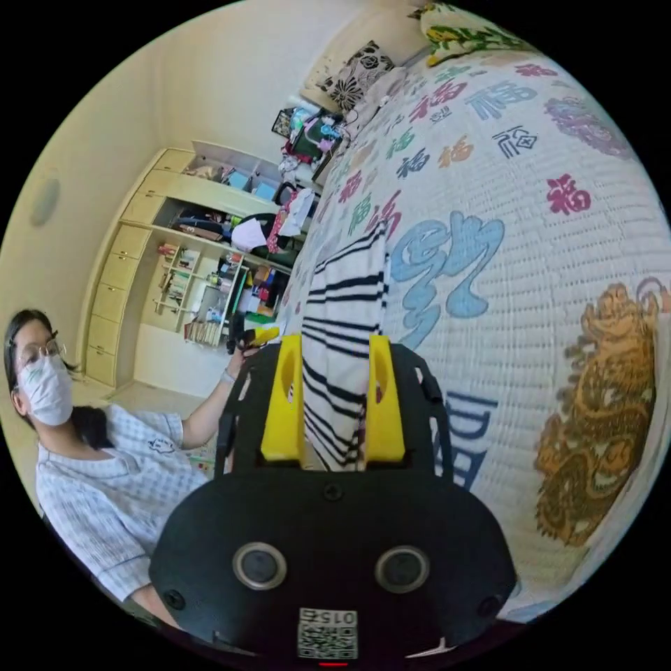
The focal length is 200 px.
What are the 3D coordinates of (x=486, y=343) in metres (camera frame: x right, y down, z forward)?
(0.105, 0.001, 0.115)

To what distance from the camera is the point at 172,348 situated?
2019 mm

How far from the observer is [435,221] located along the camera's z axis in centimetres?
17.8

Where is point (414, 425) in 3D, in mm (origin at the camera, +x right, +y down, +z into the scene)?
(30, 32, 68)

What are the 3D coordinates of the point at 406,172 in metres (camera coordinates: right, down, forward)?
(0.113, -0.274, 0.237)

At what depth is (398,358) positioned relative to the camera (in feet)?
0.314

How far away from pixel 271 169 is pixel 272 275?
55.65 inches

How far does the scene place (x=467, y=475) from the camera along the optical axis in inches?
3.84

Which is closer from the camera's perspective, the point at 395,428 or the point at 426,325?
the point at 395,428

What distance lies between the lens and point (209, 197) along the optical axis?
157.1 centimetres

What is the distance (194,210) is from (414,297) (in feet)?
9.044

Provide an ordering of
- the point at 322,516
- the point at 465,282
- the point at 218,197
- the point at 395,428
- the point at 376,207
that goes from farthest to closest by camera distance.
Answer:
the point at 218,197 → the point at 376,207 → the point at 465,282 → the point at 395,428 → the point at 322,516

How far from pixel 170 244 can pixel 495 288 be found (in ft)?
9.860

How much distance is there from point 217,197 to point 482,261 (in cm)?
260.2

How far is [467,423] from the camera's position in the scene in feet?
0.368

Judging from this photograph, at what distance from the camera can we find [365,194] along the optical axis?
36.1 centimetres

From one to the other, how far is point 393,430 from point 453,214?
21.1 centimetres

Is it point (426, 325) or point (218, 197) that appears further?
point (218, 197)

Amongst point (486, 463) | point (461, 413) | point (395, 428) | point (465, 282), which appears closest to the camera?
point (395, 428)

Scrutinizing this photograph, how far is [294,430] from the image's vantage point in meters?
0.066

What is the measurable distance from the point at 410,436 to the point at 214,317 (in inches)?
97.45

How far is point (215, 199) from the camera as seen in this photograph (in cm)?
161.1

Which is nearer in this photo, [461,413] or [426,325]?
[461,413]
